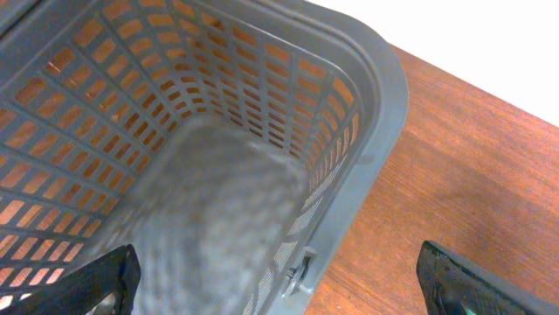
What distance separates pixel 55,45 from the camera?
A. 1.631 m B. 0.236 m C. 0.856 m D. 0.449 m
B. 0.236 m
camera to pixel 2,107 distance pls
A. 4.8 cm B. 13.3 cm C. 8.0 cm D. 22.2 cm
D. 22.2 cm
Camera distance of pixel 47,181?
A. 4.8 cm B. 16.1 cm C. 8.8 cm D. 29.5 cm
D. 29.5 cm
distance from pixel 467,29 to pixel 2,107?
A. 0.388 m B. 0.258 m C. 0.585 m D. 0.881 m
C. 0.585 m
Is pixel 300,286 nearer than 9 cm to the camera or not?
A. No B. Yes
A. No
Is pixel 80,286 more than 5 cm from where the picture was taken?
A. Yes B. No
A. Yes
